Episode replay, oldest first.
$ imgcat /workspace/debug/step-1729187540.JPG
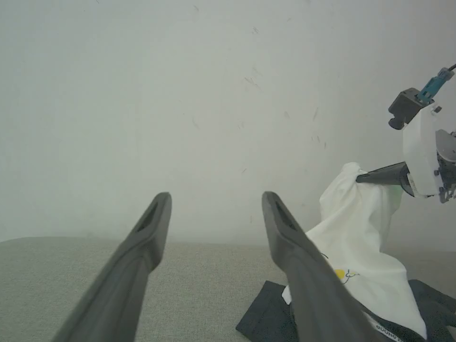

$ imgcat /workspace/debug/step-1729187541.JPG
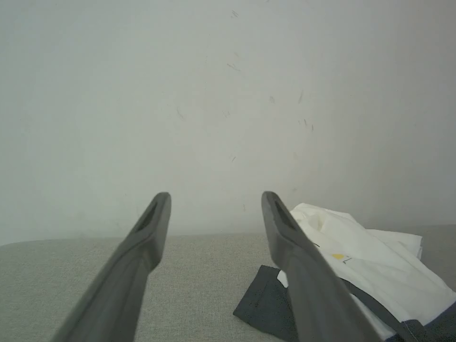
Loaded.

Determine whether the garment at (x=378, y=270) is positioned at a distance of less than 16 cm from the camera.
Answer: no
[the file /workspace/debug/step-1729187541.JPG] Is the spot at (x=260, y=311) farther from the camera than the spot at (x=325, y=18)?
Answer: no
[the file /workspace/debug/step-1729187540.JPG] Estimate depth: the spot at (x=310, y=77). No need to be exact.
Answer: Looks like 48 cm.
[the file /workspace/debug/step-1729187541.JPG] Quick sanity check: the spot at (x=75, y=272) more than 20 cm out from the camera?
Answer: yes
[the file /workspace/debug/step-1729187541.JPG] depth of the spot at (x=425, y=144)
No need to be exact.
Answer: I'd say 57 cm.
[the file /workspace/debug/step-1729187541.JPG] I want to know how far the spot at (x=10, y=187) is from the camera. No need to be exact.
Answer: It's 51 cm away.
